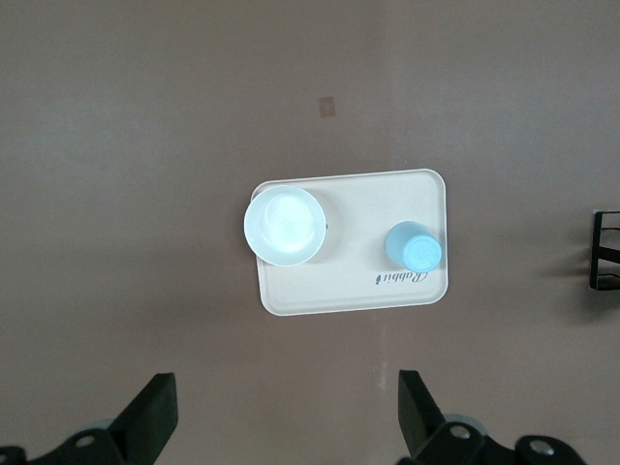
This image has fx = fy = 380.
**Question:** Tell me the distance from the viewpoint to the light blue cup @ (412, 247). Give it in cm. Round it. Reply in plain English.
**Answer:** Looking through the camera, the light blue cup @ (412, 247) is about 51 centimetres away.

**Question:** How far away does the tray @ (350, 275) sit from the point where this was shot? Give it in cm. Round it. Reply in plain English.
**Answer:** Looking through the camera, the tray @ (350, 275) is about 61 centimetres away.

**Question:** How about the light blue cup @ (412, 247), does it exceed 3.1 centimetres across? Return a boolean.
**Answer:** true

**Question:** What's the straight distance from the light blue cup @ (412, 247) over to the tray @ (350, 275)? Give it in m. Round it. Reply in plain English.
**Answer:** Measured point to point, the light blue cup @ (412, 247) and the tray @ (350, 275) are 0.13 metres apart.

